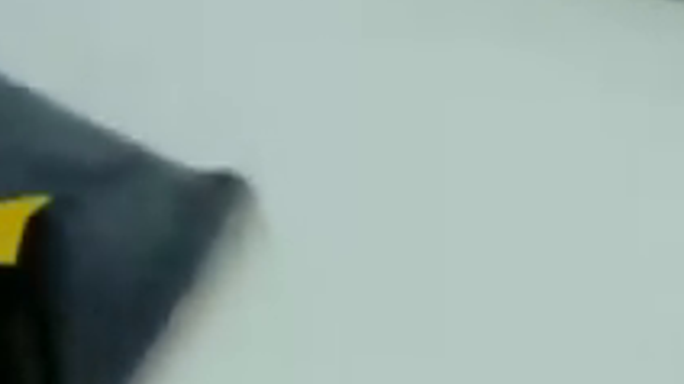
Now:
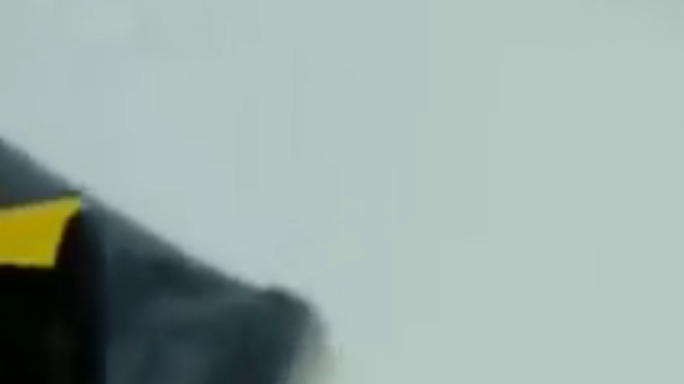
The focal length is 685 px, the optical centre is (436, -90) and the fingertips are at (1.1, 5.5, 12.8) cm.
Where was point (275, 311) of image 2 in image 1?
[214, 184]
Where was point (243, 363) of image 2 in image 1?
[193, 213]
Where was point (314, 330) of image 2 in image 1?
[247, 196]
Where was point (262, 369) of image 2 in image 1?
[206, 216]
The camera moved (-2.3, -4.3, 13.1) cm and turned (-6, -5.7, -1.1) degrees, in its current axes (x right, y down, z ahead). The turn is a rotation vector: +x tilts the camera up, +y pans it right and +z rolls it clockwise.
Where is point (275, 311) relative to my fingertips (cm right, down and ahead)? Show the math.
Match in image 1: (214, 184)
Lens distortion: too large to triangulate
Depth: about 21.5 cm
Right of the camera: about -5.9 cm
Down from the camera: about 14.7 cm
From the fingertips = (right, down, depth) - fingertips = (-5.9, 14.7, 21.5) - (1.1, 5.5, 12.8) = (-7.0, 9.2, 8.7) cm
Between the fingers? no
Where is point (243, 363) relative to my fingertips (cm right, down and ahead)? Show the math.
Match in image 1: (193, 213)
Lens distortion: too large to triangulate
Depth: about 19.0 cm
Right of the camera: about -6.6 cm
Down from the camera: about 15.5 cm
From the fingertips = (right, down, depth) - fingertips = (-6.6, 15.5, 19.0) - (1.1, 5.5, 12.8) = (-7.7, 10.0, 6.2) cm
Between the fingers? no
